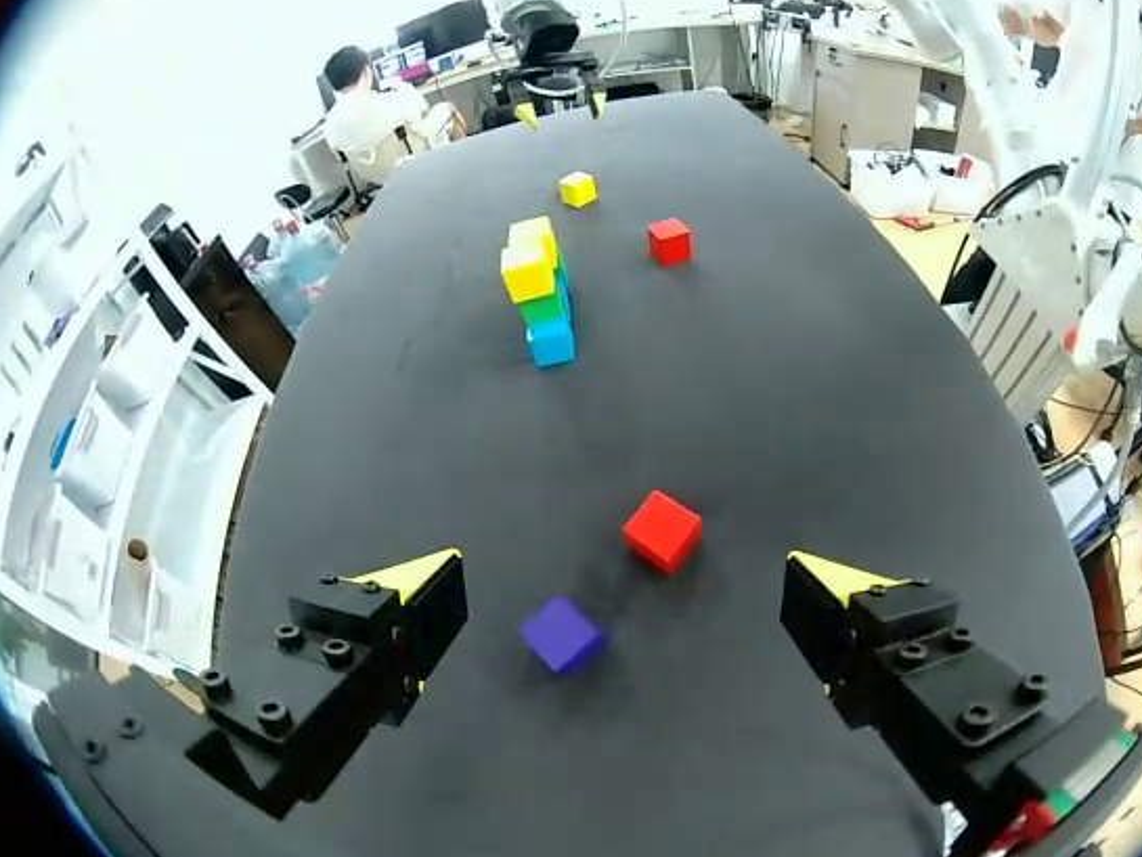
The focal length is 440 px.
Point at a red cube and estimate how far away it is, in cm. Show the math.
Position in the image: (661, 533)
Edges: (644, 560), (681, 504)
Apparent size = √((681 − 644)² + (560 − 504)²) = 67 px
Real size ≈ 3.6 cm
Depth = focal length × real size ÷ apparent size = 440 × 3.6 ÷ 67 = 23.6 cm
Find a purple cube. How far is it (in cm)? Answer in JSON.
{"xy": [562, 635], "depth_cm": 19.5}
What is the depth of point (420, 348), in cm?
38.0
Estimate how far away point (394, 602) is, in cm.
7.2
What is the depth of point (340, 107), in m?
1.386
